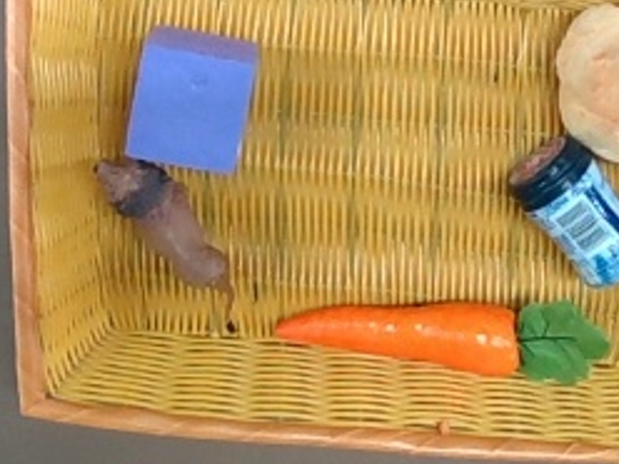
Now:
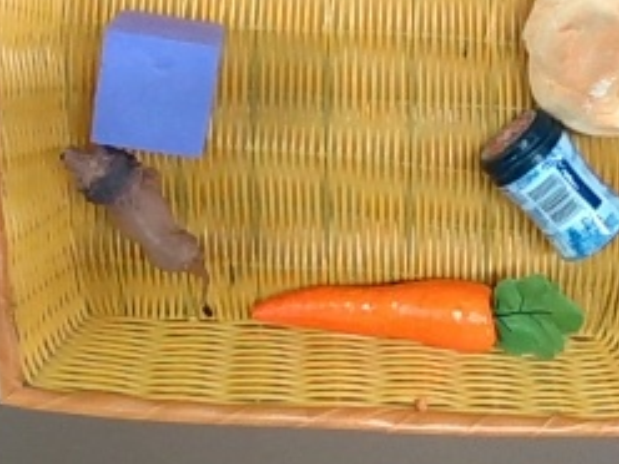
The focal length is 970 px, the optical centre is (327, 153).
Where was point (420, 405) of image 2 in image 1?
[442, 428]
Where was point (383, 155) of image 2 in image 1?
[410, 177]
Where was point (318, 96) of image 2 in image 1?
[348, 116]
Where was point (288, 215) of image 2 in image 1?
[314, 234]
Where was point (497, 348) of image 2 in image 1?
[520, 372]
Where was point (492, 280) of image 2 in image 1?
[516, 305]
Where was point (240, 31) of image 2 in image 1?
[274, 49]
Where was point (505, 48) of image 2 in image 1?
[536, 74]
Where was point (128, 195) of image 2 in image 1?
[159, 210]
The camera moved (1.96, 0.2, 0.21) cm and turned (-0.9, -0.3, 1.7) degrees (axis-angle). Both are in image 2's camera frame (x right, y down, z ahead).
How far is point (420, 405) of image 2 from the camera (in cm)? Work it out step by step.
Same point in image 1: (442, 428)
Lens distortion: small
Corrected for the turn = (442, 428) rotated by (0.9, 0.3, -1.7) degrees = (455, 408)
Shift in x = 455 − 420 = 35 px
Pixels from centre = 455 − 327 = 128 px
Depth = (focal length × move right − pixels from centre × move ahead) ÷ shift = (970 × 1.96 − 128 × 0.21) ÷ 35 = (1901.2 − 26.88) ÷ 35 = 1874.32 ÷ 35 = 53.6 cm
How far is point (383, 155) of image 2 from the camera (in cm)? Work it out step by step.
Same point in image 1: (410, 177)
Lens distortion: small
Corrected for the turn = (410, 177) rotated by (0.9, 0.3, -1.7) degrees = (416, 159)
Shift in x = 416 − 383 = 33 px
Pixels from centre = 416 − 327 = 89 px
Depth = (focal length × move right − pixels from centre × move ahead) ÷ shift = (970 × 1.96 − 89 × 0.21) ÷ 33 = (1901.2 − 18.69) ÷ 33 = 1882.51 ÷ 33 = 57.0 cm
